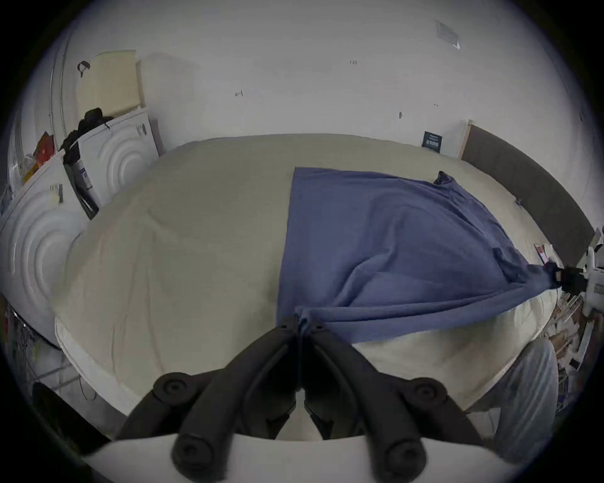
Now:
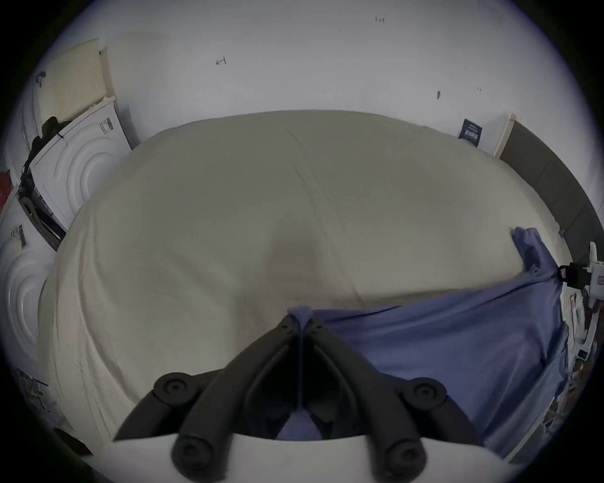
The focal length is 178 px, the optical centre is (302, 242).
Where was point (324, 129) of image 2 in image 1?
[312, 143]
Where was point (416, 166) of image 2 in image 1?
[368, 159]
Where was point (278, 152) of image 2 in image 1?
[286, 154]
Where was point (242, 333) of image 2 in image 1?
[278, 203]
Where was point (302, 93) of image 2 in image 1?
[297, 120]
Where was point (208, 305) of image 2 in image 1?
[261, 198]
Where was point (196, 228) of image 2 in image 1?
[248, 179]
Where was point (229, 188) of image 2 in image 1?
[263, 166]
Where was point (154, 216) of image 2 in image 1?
[216, 177]
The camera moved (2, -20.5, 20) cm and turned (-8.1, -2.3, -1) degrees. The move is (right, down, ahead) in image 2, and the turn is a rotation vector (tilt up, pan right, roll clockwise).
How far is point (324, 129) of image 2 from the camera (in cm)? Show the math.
Same point in image 1: (312, 143)
Lens distortion: too large to triangulate
Depth by eye ≈ 41.8 cm
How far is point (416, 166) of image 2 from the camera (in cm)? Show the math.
Same point in image 1: (368, 159)
Lens distortion: too large to triangulate
Depth by eye ≈ 30.5 cm
